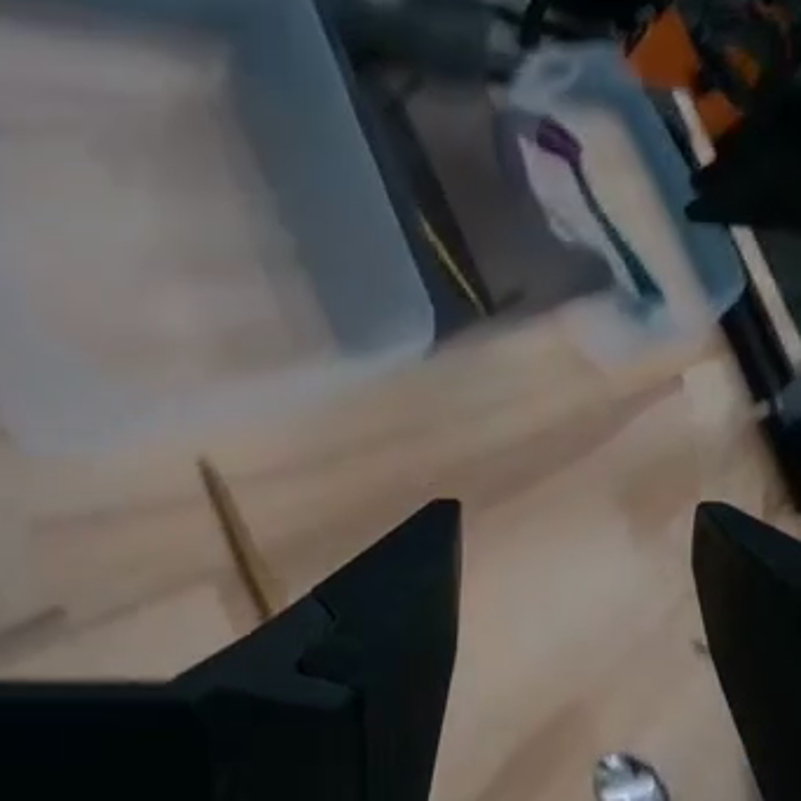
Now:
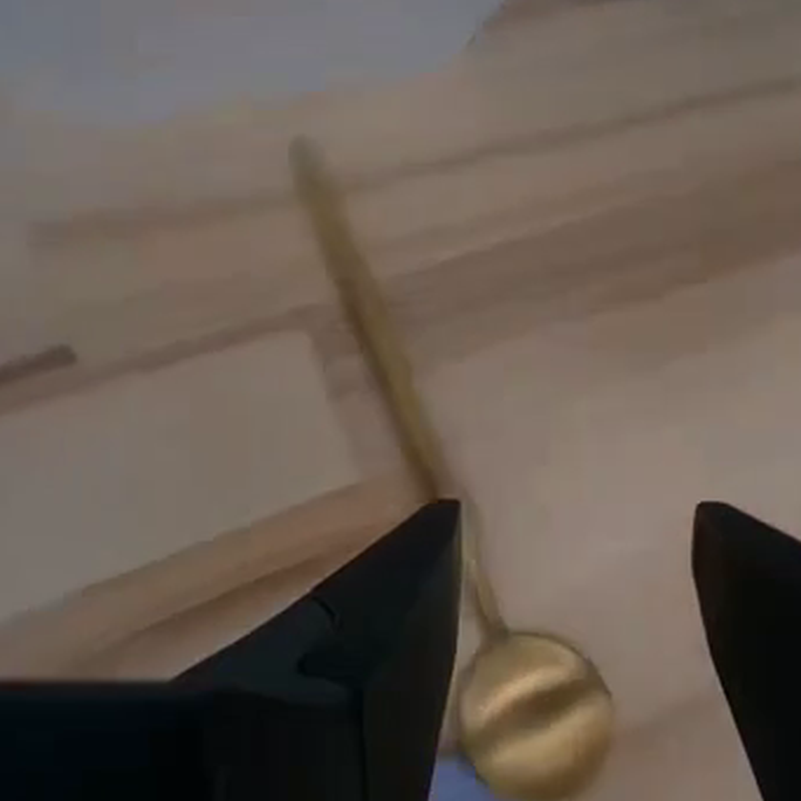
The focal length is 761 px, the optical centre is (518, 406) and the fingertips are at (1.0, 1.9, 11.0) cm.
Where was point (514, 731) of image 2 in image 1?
out of view
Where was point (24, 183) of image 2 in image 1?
[30, 494]
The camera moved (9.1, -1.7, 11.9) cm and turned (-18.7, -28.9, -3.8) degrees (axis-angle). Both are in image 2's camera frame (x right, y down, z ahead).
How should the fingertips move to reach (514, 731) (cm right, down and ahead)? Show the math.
In image 1: out of view, so can't triangulate
Depth ≈ 19.0 cm
Right of the camera = (x - centre x) * depth / focal length = (514 - 518) * 19.0 / 761 = -0.1 cm
Down from the camera = (y - centre y) * depth / focal length = (731 - 406) * 19.0 / 761 = 8.1 cm
Offset = (right, down, depth) - fingertips = (-0.1, 8.1, 19.0) - (1.0, 1.9, 11.0) = (-1.1, 6.2, 8.0) cm
Between the fingers? no
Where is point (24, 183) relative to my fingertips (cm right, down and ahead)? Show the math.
In image 1: (30, 494)
Lens distortion: small
Corrected for the turn = (30, 494) rotated by (18.7, 28.9, 3.8) degrees = (469, 227)
Shift in x = 469 - 24 = 445 px
Pixels from centre = 469 - 518 = -49 px
Depth = (focal length * move right - pixels from centre * move ahead) / shift = (761 * 9.1 - (-49) * 11.9) / 445 = (6925.1 - (-583.1)) / 445 = 7508.2 / 445 = 16.9 cm
Right of the camera = (x - centre x) * depth / focal length = (24 - 518) * 16.9 / 761 = -11.0 cm
Down from the camera = (y - centre y) * depth / focal length = (183 - 406) * 16.9 / 761 = -5.0 cm
Offset = (right, down, depth) - fingertips = (-11.0, -5.0, 16.9) - (1.0, 1.9, 11.0) = (-12.0, -6.9, 5.9) cm
Between the fingers? no
